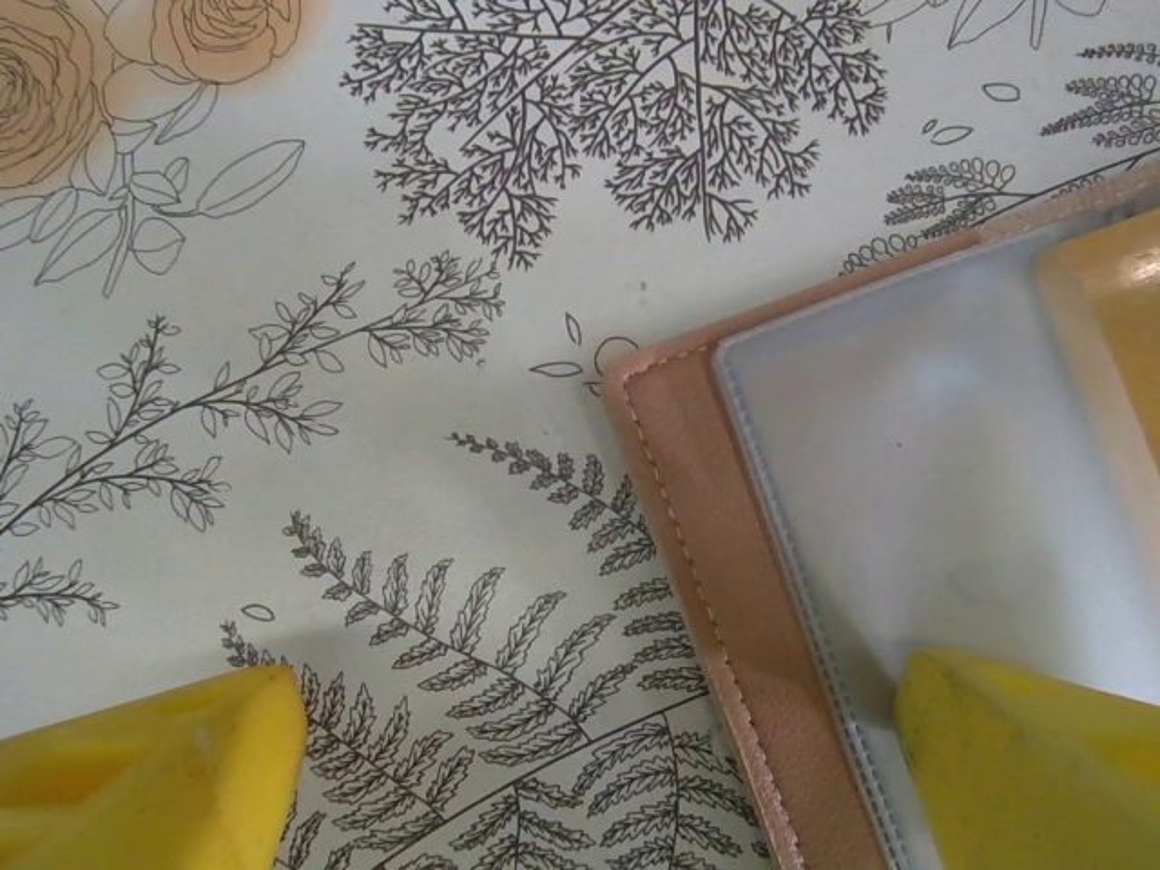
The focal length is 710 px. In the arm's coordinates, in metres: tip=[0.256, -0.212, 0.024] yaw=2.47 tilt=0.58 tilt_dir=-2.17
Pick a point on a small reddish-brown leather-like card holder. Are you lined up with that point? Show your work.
Small reddish-brown leather-like card holder: at (879, 463)
Going straight down, the gripper lands at: (602, 677)
Offset right in the image ≈ 0.040 m
Offset up in the image ≈ 0.030 m
Image right, in the arm's axes = (cos(yaw), sin(yaw)) = (cos(2.47), sin(2.47)) = (-0.783, 0.622)
Image up, in the arm's axes = (-sin(yaw), cos(yaw)) = (-0.622, -0.783)
Move = offset right × image right + offset up × image up = 0.040 × (-0.783, 0.622) + 0.030 × (-0.622, -0.783) = (-0.050, 0.001) m
Goal = tip + move = (0.256, -0.212) + (-0.050, 0.001) = (0.206, -0.211) m
Length of the move = √((-0.050)² + 0.001²) = 0.050 m
Lined up (within 0.02 m)? 0.050 ≥ 0.02, so no
